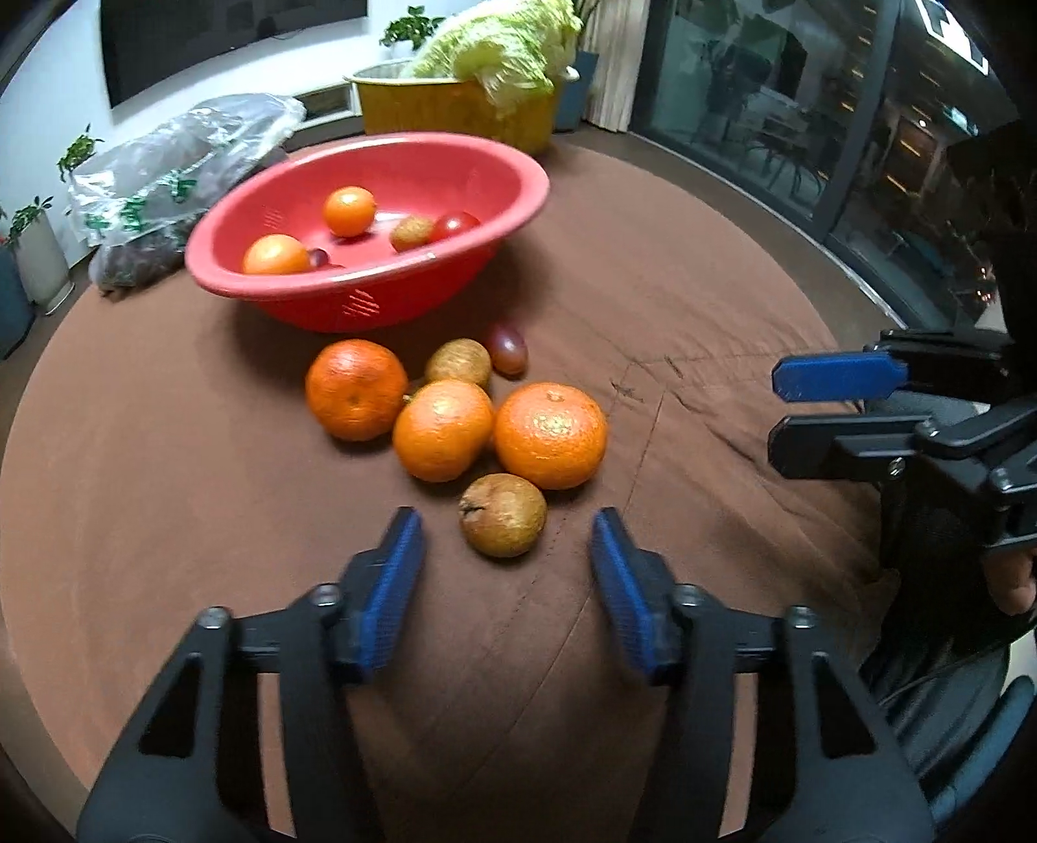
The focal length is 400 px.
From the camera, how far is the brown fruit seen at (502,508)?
Around 11.5 centimetres.

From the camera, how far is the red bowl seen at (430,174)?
Around 23.9 centimetres.

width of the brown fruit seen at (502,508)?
Around 2.6 centimetres.

